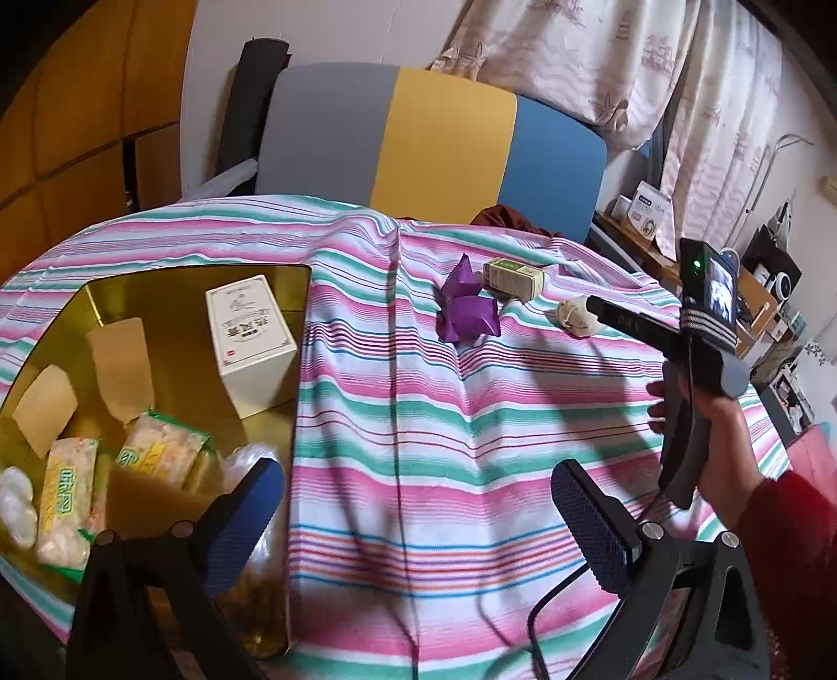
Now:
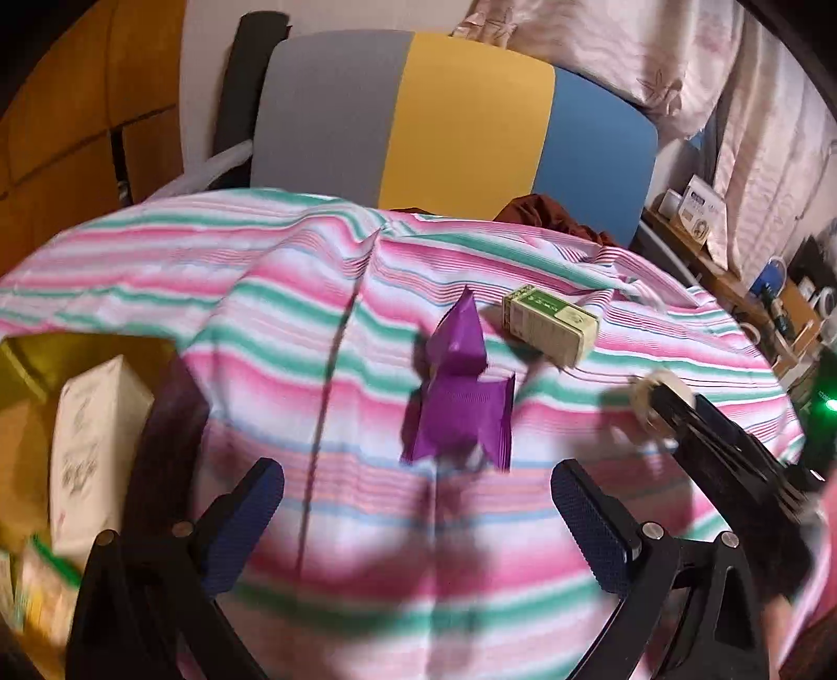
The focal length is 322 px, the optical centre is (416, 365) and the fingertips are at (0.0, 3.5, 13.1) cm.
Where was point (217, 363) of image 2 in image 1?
[319, 291]
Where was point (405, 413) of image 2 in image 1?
[436, 320]
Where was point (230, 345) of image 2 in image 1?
[325, 282]
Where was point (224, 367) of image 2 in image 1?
[325, 293]
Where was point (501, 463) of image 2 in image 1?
[495, 333]
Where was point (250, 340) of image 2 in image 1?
[337, 280]
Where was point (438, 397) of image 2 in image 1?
[456, 304]
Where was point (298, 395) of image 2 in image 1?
[374, 310]
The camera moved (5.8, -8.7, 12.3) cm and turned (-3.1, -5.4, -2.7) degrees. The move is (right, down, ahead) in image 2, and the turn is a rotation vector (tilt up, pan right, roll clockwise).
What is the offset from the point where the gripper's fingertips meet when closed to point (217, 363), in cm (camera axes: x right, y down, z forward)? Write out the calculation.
Same point in image 1: (319, 291)
Lens distortion: too large to triangulate
Estimated depth: about 16.6 cm
Right of the camera: about -11.9 cm
Down from the camera: about -0.1 cm
Offset = (right, down, depth) - fingertips = (-11.9, -0.1, 16.6) - (0.0, 3.5, 13.1) = (-11.9, -3.6, 3.5) cm
Between the fingers? no
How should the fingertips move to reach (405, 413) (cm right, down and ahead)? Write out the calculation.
Same point in image 1: (436, 320)
Lens distortion: small
Corrected for the turn = (436, 320) rotated by (3.1, 5.4, 2.7) degrees = (470, 303)
Disparity in y = 303 - 413 = -110 px
Pixels from centre = 303 - 365 = -62 px
Depth = (focal length * move down - pixels from centre * move ahead) / disparity = (322 * (-8.7) - (-62) * 12.3) / (-110) = (-2801.4 - (-762.6)) / (-110) = -2038.8 / (-110) = 18.5 cm
Right of the camera = (x - centre x) * depth / focal length = (405 - 416) * 18.5 / 322 = -0.6 cm
Down from the camera = (y - centre y) * depth / focal length = (413 - 365) * 18.5 / 322 = 2.8 cm
Offset = (right, down, depth) - fingertips = (-0.6, 2.8, 18.5) - (0.0, 3.5, 13.1) = (-0.6, -0.7, 5.4) cm
Between the fingers? no
